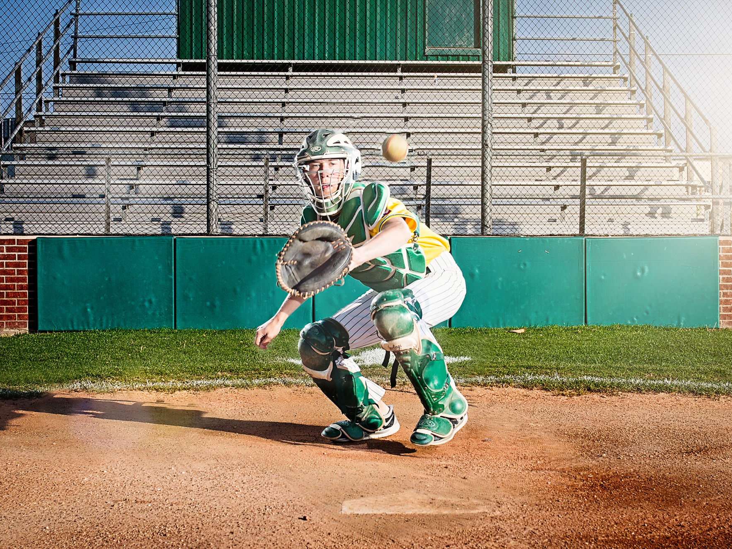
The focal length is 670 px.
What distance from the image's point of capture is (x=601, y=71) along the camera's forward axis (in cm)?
1612

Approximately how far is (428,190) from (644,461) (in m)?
5.85

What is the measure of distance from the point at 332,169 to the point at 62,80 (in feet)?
45.3

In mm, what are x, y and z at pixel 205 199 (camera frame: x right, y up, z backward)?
(-2854, 1339, -11886)

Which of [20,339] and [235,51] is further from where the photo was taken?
[235,51]

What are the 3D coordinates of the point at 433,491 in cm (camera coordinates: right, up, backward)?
(28, -90, -279)

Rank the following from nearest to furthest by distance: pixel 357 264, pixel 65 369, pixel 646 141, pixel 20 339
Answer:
pixel 357 264 → pixel 65 369 → pixel 20 339 → pixel 646 141

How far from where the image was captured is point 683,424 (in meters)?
4.03

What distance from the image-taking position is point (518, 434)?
3.83 metres

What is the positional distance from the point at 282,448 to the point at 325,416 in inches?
32.8

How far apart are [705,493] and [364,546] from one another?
1.51 m

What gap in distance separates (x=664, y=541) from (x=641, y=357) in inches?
170

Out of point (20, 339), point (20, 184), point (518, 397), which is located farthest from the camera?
point (20, 184)

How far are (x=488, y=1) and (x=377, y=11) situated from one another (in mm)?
7190

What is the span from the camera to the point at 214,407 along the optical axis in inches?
178

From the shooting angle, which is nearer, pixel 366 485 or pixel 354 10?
pixel 366 485

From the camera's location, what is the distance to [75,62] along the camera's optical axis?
14505mm

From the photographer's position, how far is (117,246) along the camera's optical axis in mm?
7977

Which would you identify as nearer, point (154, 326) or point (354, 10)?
point (154, 326)

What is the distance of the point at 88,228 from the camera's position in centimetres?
1094

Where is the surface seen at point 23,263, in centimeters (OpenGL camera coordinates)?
(-412, 13, -801)

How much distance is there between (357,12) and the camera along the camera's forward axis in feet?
49.5

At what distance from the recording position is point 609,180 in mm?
13393
